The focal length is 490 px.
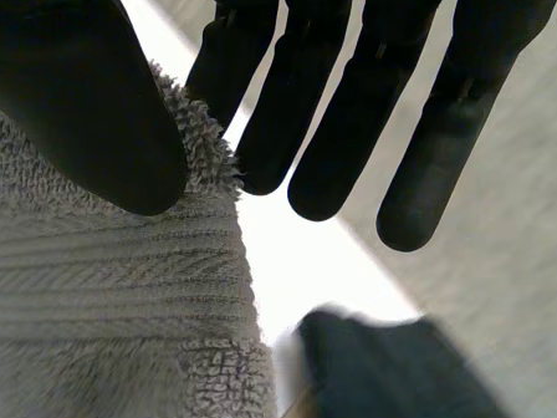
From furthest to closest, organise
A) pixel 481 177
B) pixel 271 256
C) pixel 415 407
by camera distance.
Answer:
pixel 481 177 → pixel 271 256 → pixel 415 407

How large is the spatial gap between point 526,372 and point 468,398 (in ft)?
1.146

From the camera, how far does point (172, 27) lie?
27.71 inches

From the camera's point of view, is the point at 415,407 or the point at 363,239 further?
the point at 363,239

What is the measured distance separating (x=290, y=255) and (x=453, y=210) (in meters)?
0.246

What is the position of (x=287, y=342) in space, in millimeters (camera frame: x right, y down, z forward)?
(8, 115, 417)

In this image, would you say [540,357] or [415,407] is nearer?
[415,407]

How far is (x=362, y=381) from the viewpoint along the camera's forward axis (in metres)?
0.325

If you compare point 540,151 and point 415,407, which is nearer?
point 415,407

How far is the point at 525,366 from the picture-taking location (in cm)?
65.5

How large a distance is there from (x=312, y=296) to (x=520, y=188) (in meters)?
0.298

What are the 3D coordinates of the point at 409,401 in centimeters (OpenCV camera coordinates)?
(8.9, 13.1, 33.1)

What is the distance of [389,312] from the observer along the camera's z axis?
23.98 inches

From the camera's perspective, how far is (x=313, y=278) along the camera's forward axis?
526 mm

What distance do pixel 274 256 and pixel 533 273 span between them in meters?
0.349

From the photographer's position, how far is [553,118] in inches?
22.60

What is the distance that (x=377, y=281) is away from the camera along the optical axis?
0.642 metres

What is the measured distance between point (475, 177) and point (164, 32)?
0.451 m

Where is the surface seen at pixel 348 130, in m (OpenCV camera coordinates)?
(0.018, -0.021, 0.132)

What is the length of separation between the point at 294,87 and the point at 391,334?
0.975 ft

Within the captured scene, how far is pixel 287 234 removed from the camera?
548 mm

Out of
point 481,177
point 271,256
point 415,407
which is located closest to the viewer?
point 415,407

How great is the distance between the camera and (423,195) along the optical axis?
118 millimetres
